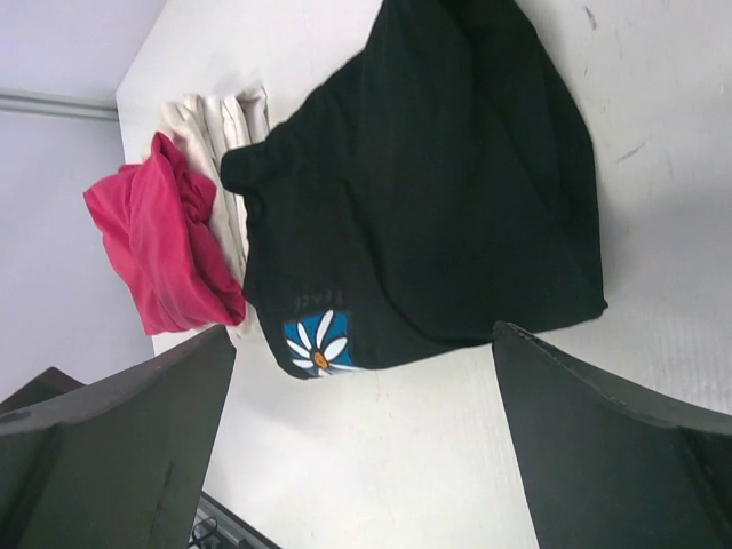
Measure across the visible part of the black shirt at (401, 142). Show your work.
Actual span ≈ 19.8 cm
Edges: (374, 24), (449, 351)
Span in pixels = √((449 − 374)² + (351 − 24)²) = 335 px
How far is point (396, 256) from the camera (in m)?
0.255
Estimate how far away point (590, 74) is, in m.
0.212
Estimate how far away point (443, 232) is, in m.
0.222
